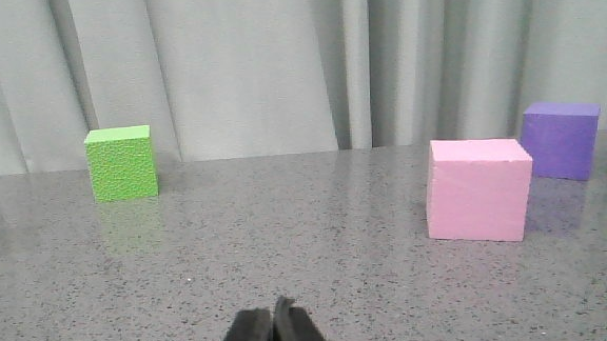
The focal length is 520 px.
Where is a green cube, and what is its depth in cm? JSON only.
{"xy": [120, 162], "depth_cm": 49.7}
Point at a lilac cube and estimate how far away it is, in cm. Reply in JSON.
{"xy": [559, 129], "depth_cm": 46.9}
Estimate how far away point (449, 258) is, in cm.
34.8
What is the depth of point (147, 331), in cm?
29.0
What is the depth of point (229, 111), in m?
0.618
